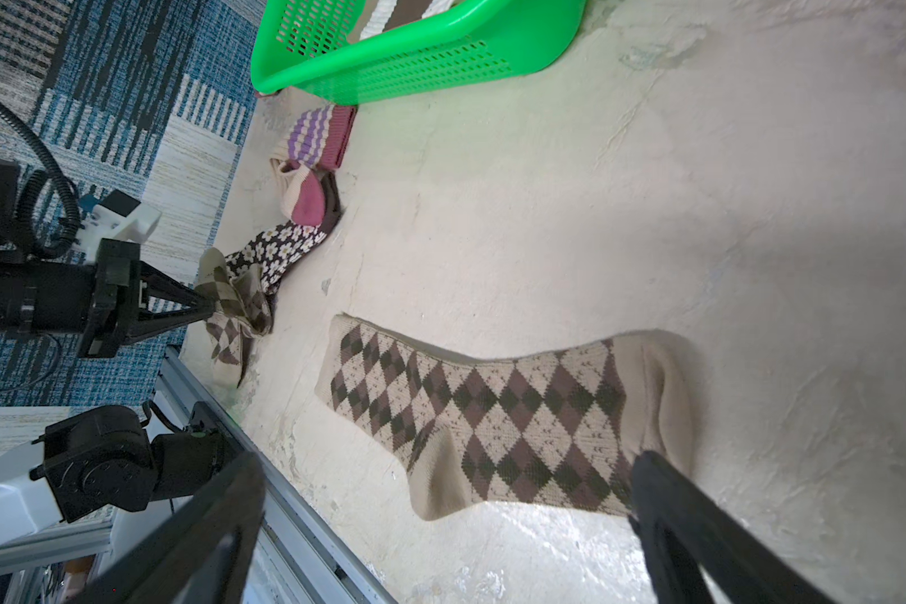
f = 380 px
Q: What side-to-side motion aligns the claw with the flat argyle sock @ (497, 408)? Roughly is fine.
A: 3 cm right.
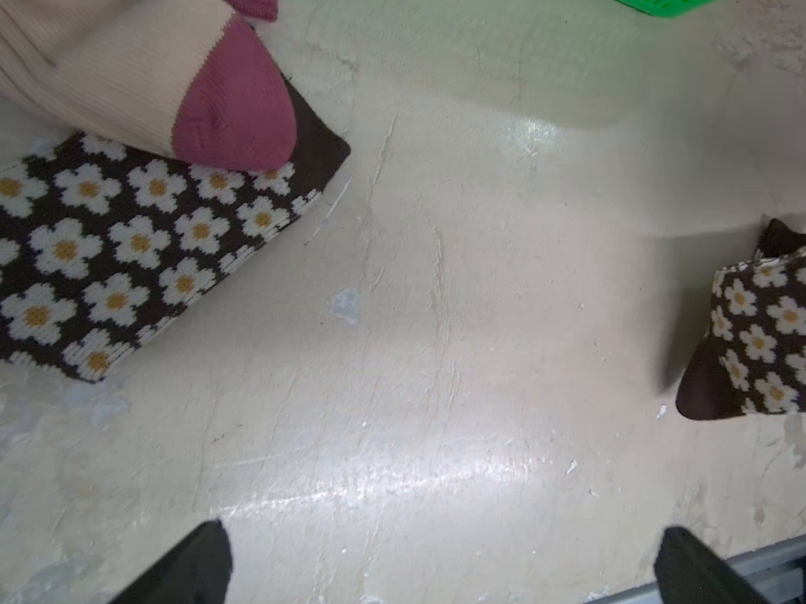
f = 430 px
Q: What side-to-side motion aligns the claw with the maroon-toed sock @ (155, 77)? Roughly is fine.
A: 11 cm left.
